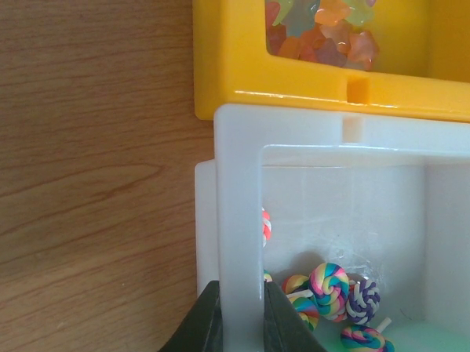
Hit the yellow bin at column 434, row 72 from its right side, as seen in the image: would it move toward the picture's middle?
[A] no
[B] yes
B
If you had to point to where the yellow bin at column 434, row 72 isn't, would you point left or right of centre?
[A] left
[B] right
A
